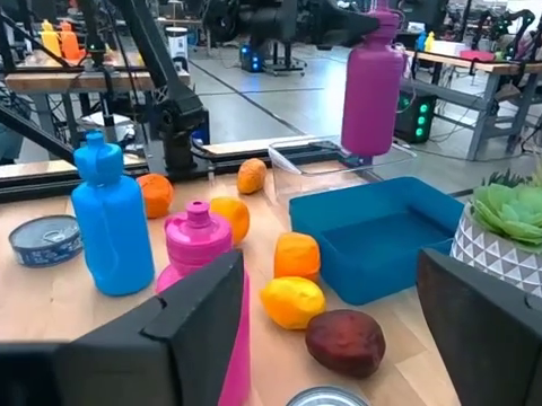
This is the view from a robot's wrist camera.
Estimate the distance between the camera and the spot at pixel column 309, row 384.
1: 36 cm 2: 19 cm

1

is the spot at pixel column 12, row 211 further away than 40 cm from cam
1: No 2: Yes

2

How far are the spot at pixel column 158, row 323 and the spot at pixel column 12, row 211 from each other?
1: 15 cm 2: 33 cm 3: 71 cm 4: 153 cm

3

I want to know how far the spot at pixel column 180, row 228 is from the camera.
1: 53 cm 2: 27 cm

2

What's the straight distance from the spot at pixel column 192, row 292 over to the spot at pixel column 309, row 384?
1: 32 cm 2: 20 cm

1

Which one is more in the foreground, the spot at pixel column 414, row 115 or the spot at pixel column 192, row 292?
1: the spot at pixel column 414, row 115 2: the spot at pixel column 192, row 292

2

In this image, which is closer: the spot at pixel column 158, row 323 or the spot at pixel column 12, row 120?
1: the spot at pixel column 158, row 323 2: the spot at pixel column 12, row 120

1

